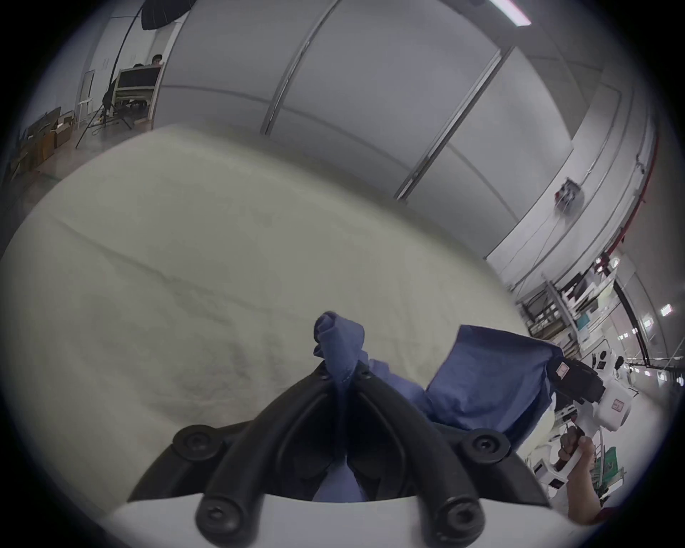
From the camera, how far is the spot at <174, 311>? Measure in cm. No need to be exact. roughly 18 cm
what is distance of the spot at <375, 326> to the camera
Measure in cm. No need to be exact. roughly 33 cm
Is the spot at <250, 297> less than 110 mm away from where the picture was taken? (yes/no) no
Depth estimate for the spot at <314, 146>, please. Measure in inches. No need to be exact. roughly 43 in
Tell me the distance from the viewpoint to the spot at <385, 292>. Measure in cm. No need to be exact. roughly 40 cm
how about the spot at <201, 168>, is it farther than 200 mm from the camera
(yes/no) yes
